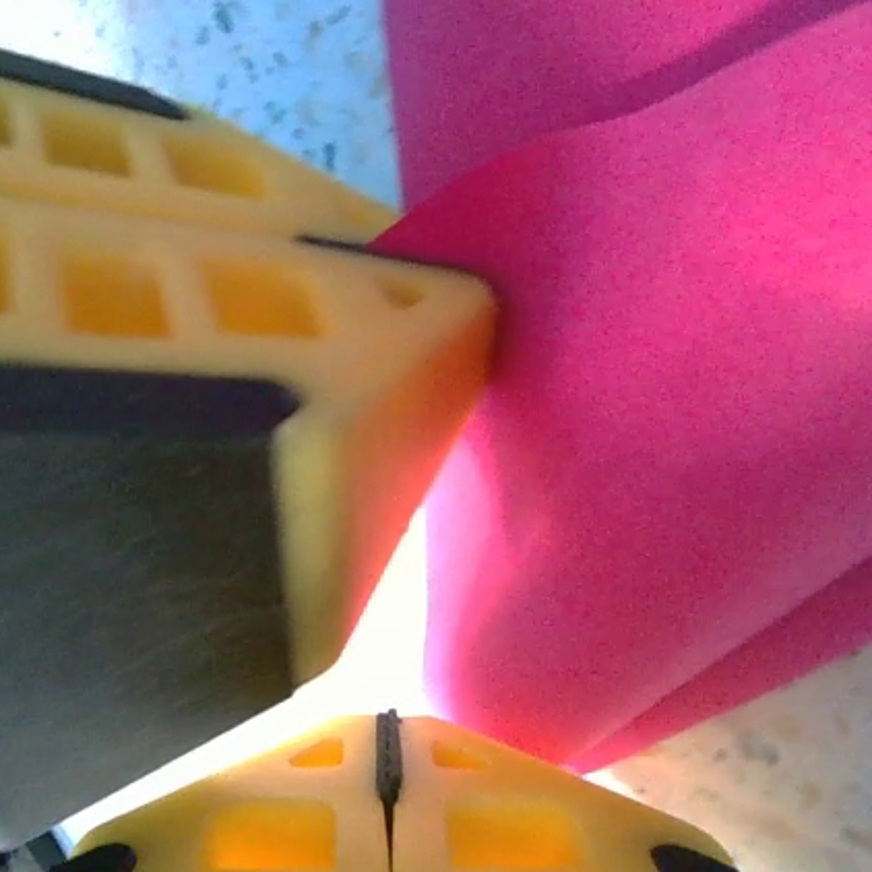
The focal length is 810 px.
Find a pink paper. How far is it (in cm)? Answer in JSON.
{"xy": [763, 284], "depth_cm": 5.9}
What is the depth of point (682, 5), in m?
0.065
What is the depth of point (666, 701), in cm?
8.1
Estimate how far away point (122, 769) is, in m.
0.075
